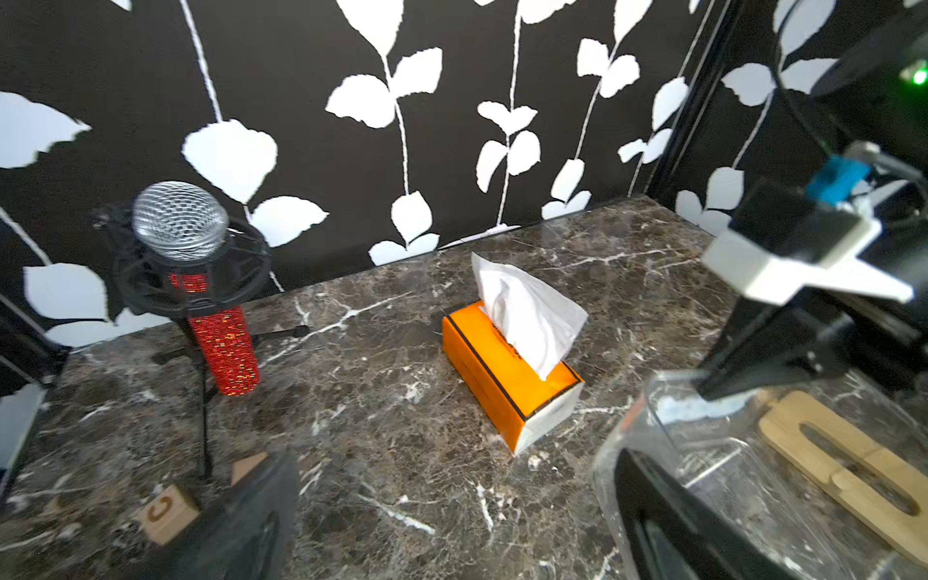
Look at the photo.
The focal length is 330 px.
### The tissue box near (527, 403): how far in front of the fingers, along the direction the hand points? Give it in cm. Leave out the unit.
17.6

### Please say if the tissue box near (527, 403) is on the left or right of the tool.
right

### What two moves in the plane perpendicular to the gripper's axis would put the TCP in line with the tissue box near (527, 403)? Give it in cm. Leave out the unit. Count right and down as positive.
[7.1, 16.0]

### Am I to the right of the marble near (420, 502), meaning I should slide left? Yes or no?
yes

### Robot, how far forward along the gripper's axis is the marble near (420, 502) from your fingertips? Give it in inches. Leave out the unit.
5.4

